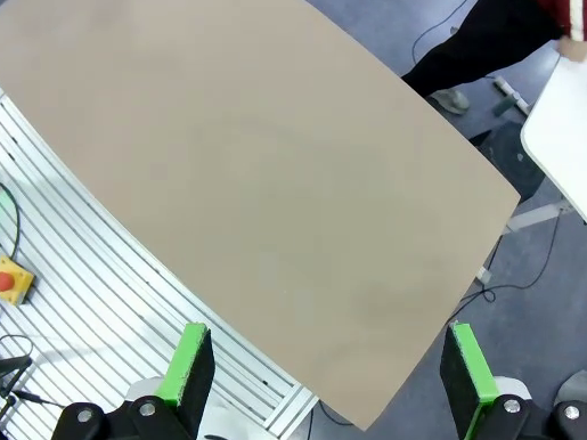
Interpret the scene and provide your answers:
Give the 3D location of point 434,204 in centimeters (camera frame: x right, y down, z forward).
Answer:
(27.7, -3.1, 77.8)

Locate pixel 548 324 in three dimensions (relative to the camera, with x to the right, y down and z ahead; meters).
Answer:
(1.273, 0.523, 1.746)

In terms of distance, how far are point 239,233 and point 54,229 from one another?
418 millimetres

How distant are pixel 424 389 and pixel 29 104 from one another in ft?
5.542

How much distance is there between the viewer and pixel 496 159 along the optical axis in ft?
4.567

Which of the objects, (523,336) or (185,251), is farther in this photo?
(523,336)

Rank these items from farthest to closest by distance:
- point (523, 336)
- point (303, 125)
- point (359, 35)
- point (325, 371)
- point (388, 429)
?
point (359, 35) → point (523, 336) → point (388, 429) → point (303, 125) → point (325, 371)

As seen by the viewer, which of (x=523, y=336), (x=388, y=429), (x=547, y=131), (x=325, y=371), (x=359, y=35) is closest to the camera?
(x=325, y=371)

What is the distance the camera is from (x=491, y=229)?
0.792m

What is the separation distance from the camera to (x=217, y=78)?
29.63 inches

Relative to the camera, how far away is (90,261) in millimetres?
771

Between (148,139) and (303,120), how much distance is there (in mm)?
290

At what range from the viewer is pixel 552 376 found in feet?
5.540

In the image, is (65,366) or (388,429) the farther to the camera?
(388,429)

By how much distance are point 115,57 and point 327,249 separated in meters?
0.557

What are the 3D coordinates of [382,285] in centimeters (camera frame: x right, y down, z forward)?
(15.9, 11.8, 72.3)

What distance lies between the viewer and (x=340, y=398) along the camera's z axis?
667mm

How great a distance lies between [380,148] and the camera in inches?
30.82

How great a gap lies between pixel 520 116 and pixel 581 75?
1070 millimetres

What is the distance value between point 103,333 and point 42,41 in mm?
621

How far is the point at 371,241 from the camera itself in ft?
2.419

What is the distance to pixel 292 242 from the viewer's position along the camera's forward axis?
0.711 meters

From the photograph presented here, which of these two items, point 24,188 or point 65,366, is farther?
point 24,188
